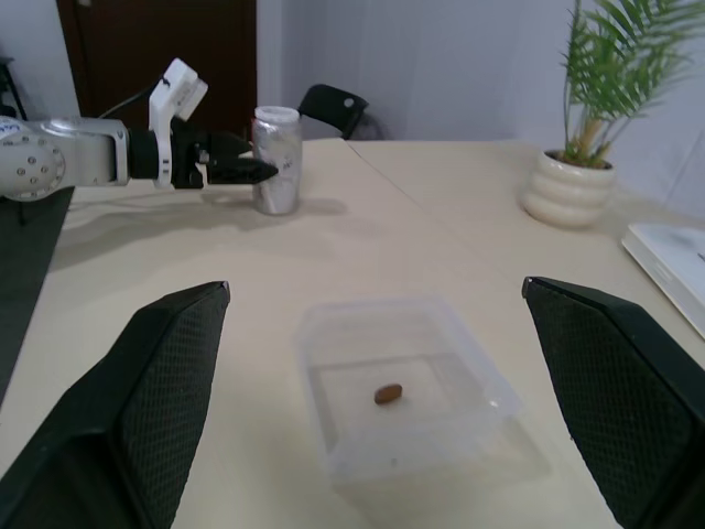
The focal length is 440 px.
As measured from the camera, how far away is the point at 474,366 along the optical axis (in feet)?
1.018

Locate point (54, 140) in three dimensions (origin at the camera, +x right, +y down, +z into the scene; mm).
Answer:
(-238, -98, 354)

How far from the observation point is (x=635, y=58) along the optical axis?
46.3cm

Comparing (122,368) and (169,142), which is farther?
(169,142)

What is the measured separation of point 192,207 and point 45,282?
6.91 inches

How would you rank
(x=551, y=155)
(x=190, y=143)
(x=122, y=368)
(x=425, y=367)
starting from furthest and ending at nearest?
1. (x=551, y=155)
2. (x=190, y=143)
3. (x=425, y=367)
4. (x=122, y=368)

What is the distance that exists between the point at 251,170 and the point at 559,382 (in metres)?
0.406

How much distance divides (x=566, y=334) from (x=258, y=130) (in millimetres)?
424

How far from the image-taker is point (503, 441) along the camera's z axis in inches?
10.45

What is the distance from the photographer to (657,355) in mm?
65

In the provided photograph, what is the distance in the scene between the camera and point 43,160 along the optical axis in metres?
0.347

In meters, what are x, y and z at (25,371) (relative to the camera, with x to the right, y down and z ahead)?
(-0.206, 0.071, 0.277)

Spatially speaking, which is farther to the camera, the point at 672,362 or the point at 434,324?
the point at 434,324

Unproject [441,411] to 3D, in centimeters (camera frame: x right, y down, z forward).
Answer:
(6.2, 9.8, 28.2)

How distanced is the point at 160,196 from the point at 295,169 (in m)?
0.164

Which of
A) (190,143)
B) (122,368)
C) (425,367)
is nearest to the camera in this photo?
(122,368)

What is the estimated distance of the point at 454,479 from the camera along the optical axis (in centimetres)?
24.1

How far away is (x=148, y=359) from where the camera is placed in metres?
0.064

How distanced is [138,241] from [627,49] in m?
0.547

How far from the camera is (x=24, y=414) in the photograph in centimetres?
25.0

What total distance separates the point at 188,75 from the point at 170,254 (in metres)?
0.164

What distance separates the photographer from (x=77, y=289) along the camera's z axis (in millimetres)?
352

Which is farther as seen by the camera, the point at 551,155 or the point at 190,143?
the point at 551,155
